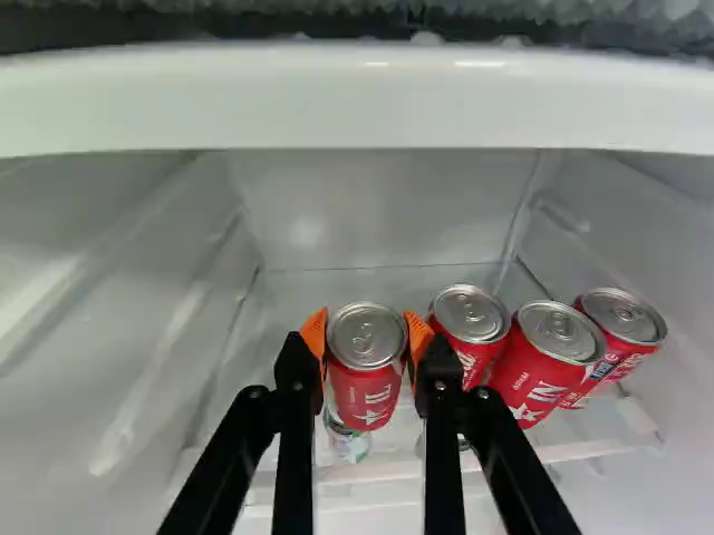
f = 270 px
Depth-wise, which is further back, pixel x=511, y=406 or the red can at pixel x=367, y=391? Answer in a sentence.
Answer: Between pixel x=511, y=406 and the red can at pixel x=367, y=391, the object deeper in the scene is pixel x=511, y=406.
From the camera's point of view, is the shelf at pixel x=580, y=451 more than 40 centimeters away? (Y/N)
Answer: N
Please tell me the depth of pixel x=619, y=254 as seen from the camera. In cm, please. Answer in a sentence.
Answer: The image puts pixel x=619, y=254 at a depth of 24.3 centimeters.
how far the shelf at pixel x=580, y=451 from the red can at pixel x=367, y=391
In cm, please. Answer in a sentence.
Answer: The shelf at pixel x=580, y=451 and the red can at pixel x=367, y=391 are 19.3 centimeters apart.
Of pixel x=108, y=434 and pixel x=298, y=412, which is a longer way from the camera? Answer in a sentence.
Answer: Given pixel x=108, y=434 and pixel x=298, y=412, the farther one from the lens is pixel x=108, y=434.
